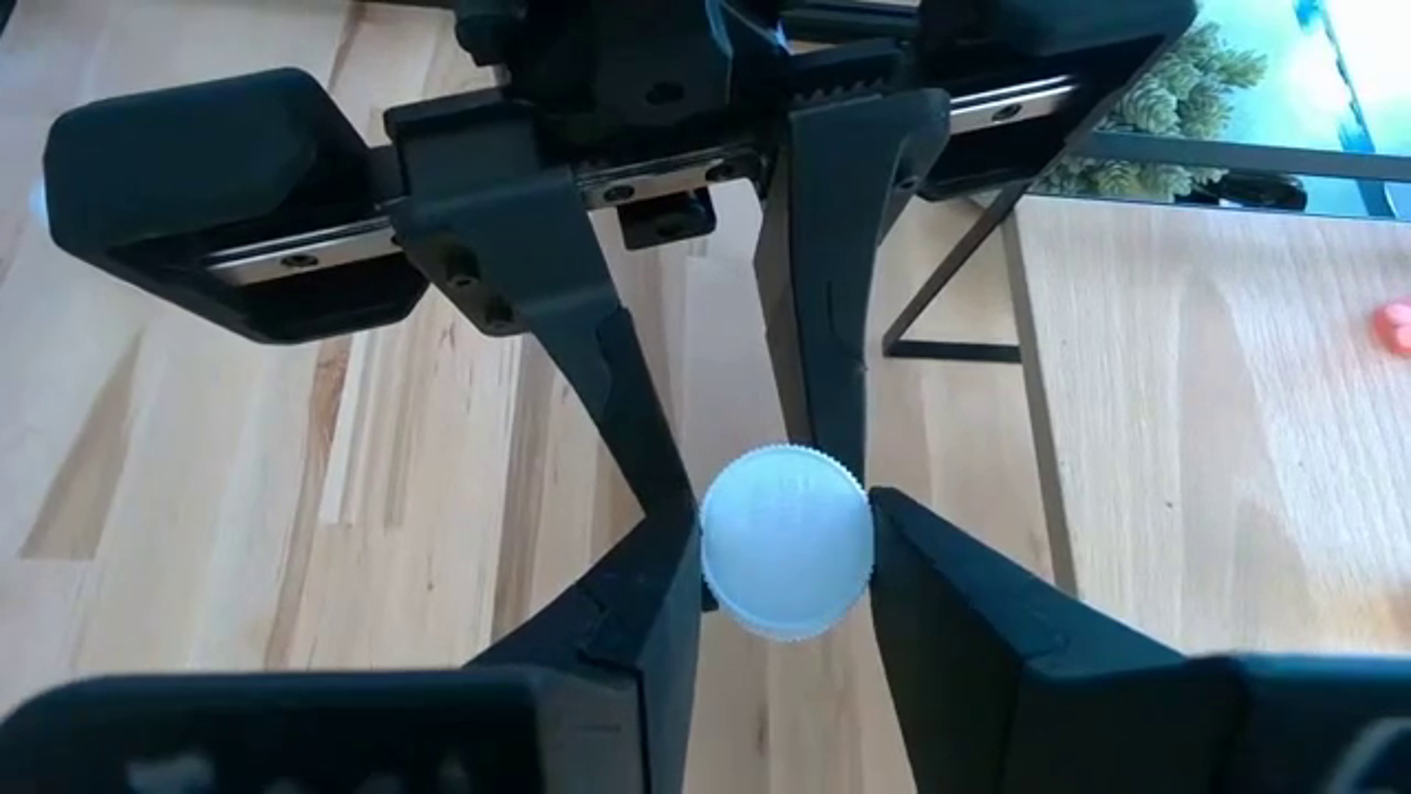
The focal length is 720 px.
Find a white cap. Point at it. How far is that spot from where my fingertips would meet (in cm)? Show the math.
Where the fingertips would meet: at (787, 519), depth ≈ 10.9 cm
White cap: at (785, 510), depth ≈ 10.1 cm
Ahead = object depth - fingertip depth = 10.1 - 10.9 = -0.8 cm
Right of the fingertips ≈ -0.1 cm
Down from the fingertips ≈ -0.3 cm
Straight-line distance = √(ahead² + right² + down²) = √((-0.8)² + (-0.1)² + (-0.3)²) = 0.9 cm
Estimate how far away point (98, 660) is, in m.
0.309
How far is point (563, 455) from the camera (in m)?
0.365
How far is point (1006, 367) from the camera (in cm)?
41.2
